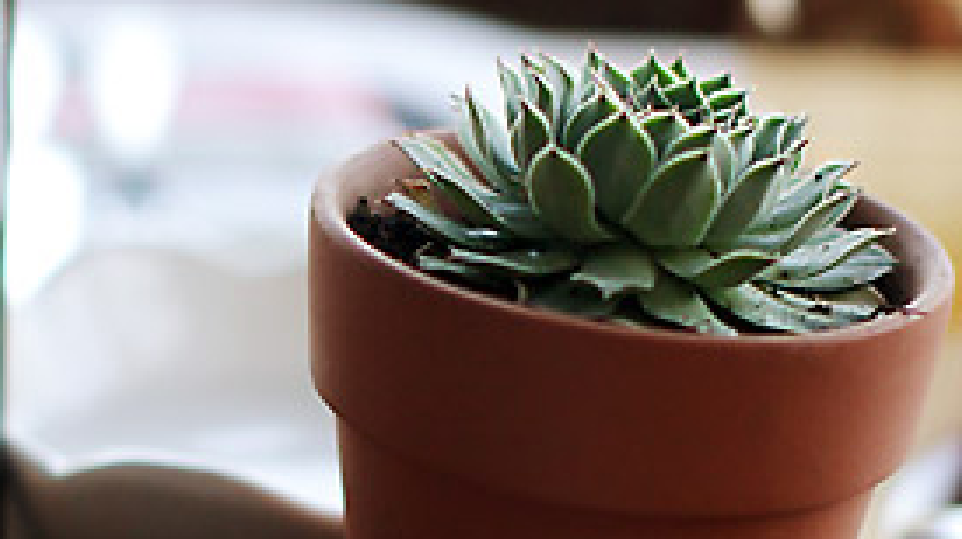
At what distance from the camera does the green succulent rosette at (x=641, y=204) appear? 718 millimetres.
What's the overall length of the green succulent rosette at (x=641, y=204)? 93 millimetres.
So how far is the clay flower pot at (x=596, y=502) from the green succulent rosette at (x=641, y=204)? 55 millimetres.
How far back from the lens is the clay flower pot at (x=596, y=502)? 726 millimetres.
